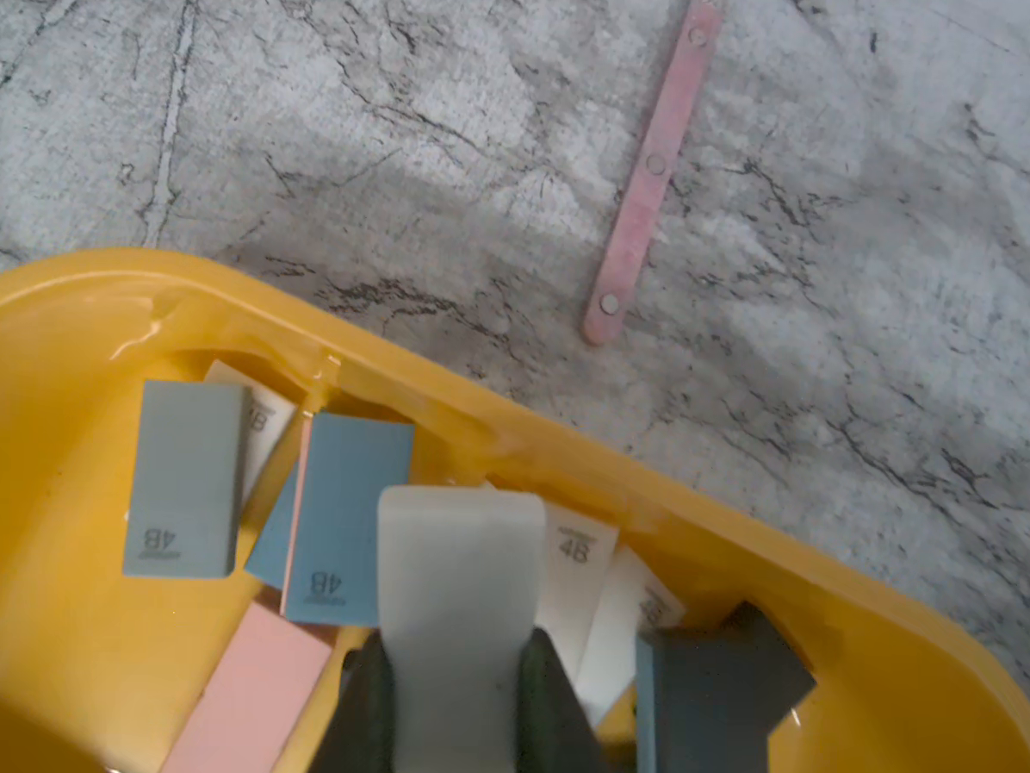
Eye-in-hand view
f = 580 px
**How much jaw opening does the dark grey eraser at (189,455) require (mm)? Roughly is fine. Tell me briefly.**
Roughly 26 mm.

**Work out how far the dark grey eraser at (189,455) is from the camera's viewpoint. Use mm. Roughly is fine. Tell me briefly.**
Roughly 144 mm from the viewpoint.

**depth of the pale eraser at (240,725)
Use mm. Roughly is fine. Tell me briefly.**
Around 145 mm.

